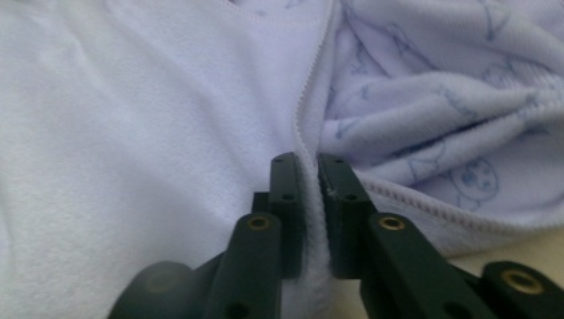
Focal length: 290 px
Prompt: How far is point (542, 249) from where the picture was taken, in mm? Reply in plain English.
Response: In this image, the depth of point (542, 249) is roughly 103 millimeters.

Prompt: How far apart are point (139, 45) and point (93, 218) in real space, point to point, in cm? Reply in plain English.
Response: Taking depth into account, point (139, 45) and point (93, 218) are 12.1 centimeters apart.

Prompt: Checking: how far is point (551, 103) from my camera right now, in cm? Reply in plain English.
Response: Point (551, 103) lies at roughly 10.1 centimeters from the camera.

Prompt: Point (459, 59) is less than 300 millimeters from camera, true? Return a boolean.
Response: True

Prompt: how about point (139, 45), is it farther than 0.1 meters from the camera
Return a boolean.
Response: True

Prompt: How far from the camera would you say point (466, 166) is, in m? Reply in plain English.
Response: Seen from the camera, point (466, 166) lies at a depth of 0.116 meters.

